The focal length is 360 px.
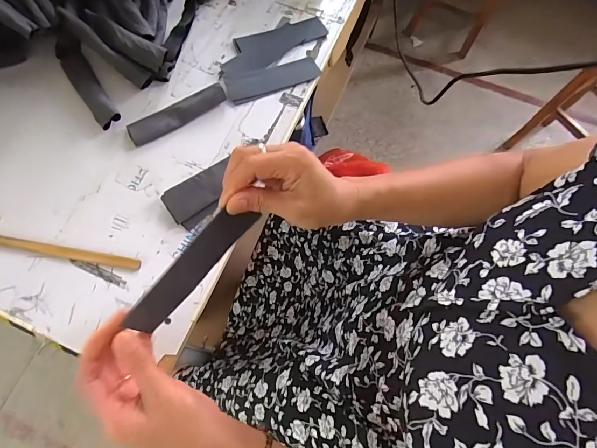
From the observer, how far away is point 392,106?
1.578 metres

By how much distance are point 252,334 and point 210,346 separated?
10.23 inches

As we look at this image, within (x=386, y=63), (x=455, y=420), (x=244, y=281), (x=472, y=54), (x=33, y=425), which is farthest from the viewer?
(x=472, y=54)

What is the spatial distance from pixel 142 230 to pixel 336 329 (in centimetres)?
29.2

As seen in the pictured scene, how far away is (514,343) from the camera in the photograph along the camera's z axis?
0.769ft

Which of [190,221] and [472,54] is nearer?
[190,221]

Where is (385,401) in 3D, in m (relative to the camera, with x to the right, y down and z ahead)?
(0.079, 0.164, 0.342)

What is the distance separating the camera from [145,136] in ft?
1.660

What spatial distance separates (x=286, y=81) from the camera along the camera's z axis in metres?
0.571

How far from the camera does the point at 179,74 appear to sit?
55.8 centimetres

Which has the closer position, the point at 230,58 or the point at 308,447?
the point at 308,447

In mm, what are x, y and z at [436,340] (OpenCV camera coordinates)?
(99, 83, 269)

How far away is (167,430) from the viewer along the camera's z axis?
0.278 meters

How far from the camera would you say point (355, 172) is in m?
1.216

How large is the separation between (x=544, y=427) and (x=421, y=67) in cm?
177.4

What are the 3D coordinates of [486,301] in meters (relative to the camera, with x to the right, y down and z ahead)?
(0.128, 0.053, 0.259)

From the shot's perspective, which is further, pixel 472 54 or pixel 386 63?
pixel 472 54

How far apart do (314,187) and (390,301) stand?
0.564 feet

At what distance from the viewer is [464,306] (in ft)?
0.879

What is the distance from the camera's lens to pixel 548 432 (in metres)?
0.197

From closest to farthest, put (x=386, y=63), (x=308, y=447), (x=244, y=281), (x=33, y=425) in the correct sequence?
(x=308, y=447), (x=244, y=281), (x=33, y=425), (x=386, y=63)

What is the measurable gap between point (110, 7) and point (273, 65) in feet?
0.857

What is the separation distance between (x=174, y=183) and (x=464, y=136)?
4.612 feet
